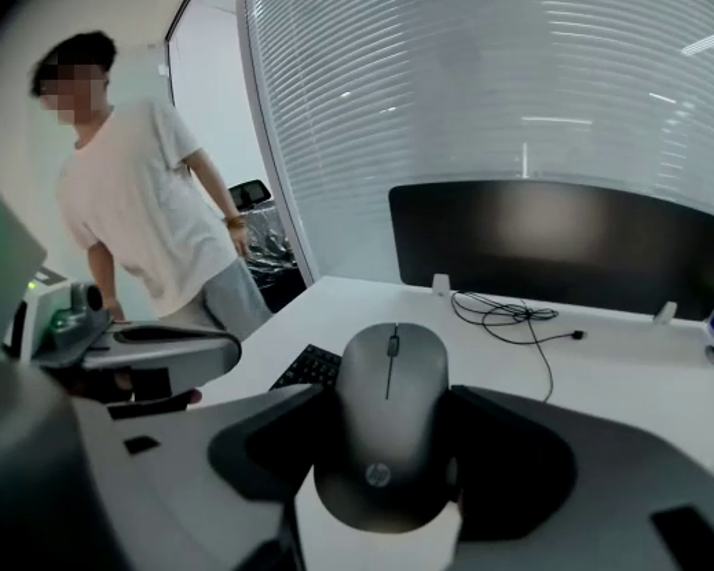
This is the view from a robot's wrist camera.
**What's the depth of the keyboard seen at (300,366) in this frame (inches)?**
Roughly 14.1 inches

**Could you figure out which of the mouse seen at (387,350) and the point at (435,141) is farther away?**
The point at (435,141)

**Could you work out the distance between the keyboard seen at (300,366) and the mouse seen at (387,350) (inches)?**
Roughly 11.9 inches

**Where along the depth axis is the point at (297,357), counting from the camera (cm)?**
Roughly 38.4 centimetres

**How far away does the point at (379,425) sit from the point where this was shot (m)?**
Roughly 0.078 metres

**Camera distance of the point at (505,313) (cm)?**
Roughly 35.5 centimetres

